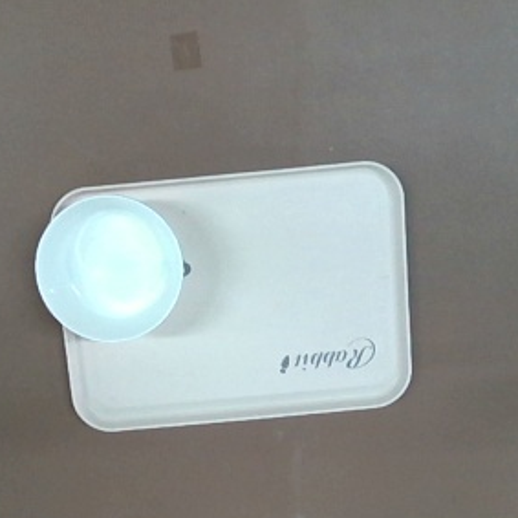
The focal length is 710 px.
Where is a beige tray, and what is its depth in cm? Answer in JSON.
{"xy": [315, 290], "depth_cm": 63.0}
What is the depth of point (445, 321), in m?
0.636
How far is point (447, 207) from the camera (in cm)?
61.9
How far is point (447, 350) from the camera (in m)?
0.641
